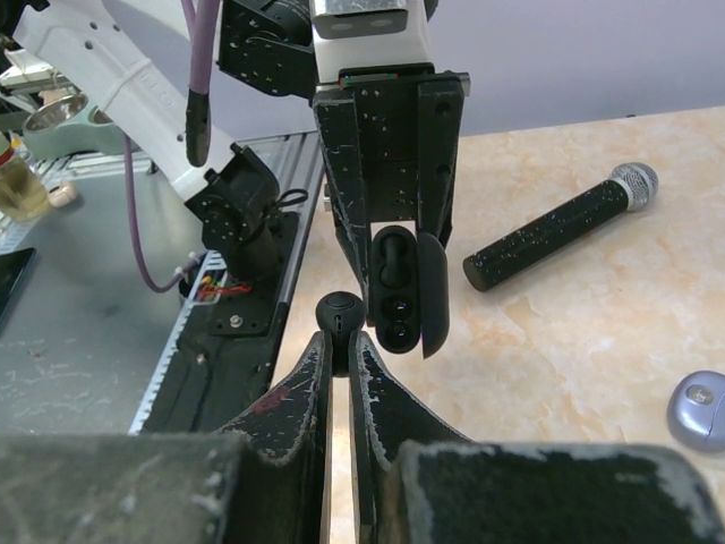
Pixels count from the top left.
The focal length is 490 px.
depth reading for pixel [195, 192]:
47 centimeters
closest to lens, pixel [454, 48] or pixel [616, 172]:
Pixel [616, 172]
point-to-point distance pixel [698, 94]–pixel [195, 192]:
70 centimeters
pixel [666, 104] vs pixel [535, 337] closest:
Pixel [535, 337]
